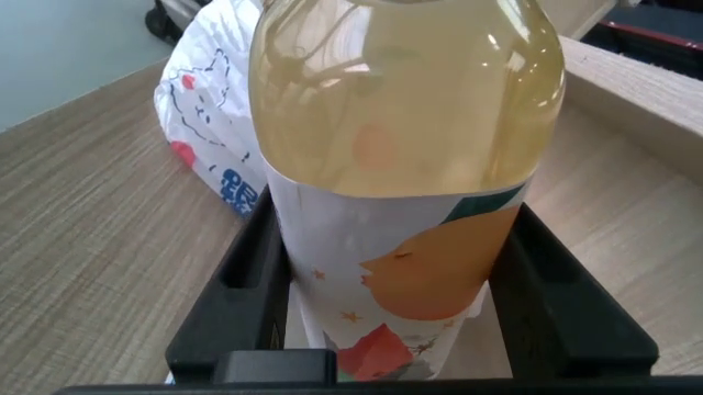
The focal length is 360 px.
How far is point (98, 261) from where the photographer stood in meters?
0.168

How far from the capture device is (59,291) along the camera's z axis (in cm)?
14.9

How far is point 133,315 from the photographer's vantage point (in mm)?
161

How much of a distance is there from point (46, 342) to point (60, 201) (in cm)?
7.4

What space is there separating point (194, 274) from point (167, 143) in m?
0.112

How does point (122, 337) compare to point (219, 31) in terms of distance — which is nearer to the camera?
point (122, 337)

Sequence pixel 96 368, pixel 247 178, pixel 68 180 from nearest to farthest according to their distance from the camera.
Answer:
pixel 96 368, pixel 68 180, pixel 247 178

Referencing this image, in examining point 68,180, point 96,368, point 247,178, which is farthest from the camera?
point 247,178

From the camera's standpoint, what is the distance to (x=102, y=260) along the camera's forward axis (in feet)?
0.557

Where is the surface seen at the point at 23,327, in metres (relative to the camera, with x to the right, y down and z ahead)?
(-0.122, 0.049, 0.133)

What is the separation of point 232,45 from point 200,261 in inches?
5.92

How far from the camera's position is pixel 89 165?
203 mm

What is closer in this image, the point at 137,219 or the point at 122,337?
the point at 122,337

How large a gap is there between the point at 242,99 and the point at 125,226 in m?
0.101

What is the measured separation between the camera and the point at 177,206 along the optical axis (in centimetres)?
22.3

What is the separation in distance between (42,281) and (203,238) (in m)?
0.081

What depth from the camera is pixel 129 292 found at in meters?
0.167

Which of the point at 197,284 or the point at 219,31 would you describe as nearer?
the point at 197,284

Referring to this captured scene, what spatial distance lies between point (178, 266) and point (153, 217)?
0.035 meters

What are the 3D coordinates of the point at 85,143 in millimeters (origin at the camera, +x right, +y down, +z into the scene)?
(-156, -32, 211)

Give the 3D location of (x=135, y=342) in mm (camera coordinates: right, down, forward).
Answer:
(-92, 63, 153)

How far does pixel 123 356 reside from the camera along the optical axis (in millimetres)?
147

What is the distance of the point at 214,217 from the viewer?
23.6cm
